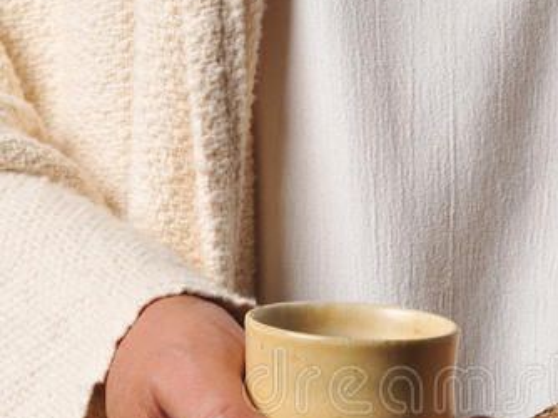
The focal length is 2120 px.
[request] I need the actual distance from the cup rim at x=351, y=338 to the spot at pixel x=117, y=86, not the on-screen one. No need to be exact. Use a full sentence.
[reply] distance from the cup rim at x=351, y=338 to the spot at pixel x=117, y=86 is roughly 0.21m
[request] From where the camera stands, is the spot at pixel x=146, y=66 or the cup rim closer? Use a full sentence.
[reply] Of the two, the spot at pixel x=146, y=66 and the cup rim, the one nearest the camera is the cup rim.
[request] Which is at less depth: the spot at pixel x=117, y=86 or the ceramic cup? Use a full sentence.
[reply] Measured from the camera, the closer of the spot at pixel x=117, y=86 and the ceramic cup is the ceramic cup.
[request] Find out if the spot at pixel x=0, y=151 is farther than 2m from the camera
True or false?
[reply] false
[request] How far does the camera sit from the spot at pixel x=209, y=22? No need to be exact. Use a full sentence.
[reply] The z-distance from the camera to the spot at pixel x=209, y=22 is 0.83m.
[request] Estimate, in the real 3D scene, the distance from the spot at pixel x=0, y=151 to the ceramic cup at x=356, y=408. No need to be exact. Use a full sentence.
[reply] Going straight from the spot at pixel x=0, y=151 to the ceramic cup at x=356, y=408 covers 0.21m.
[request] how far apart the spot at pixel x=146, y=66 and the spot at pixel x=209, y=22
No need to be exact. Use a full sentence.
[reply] Going straight from the spot at pixel x=146, y=66 to the spot at pixel x=209, y=22 covers 0.04m.
